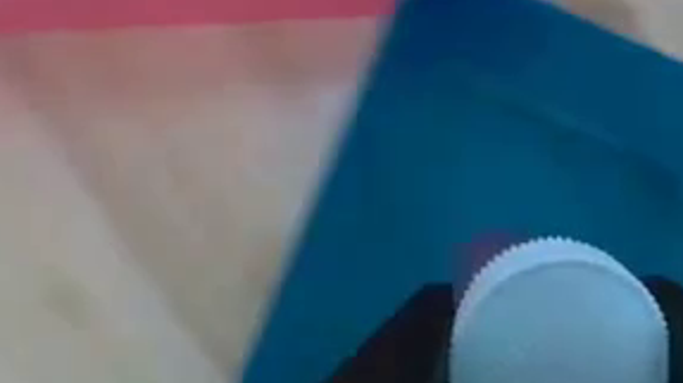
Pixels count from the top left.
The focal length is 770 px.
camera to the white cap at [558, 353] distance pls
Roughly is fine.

Roughly 0.08 metres.

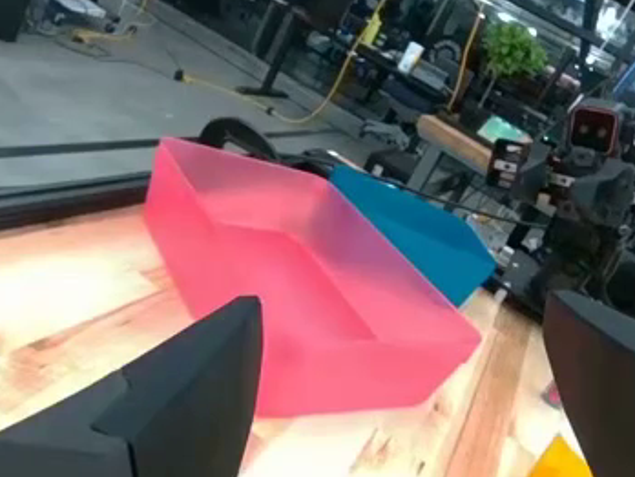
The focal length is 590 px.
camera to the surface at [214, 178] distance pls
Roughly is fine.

Roughly 0.54 metres.

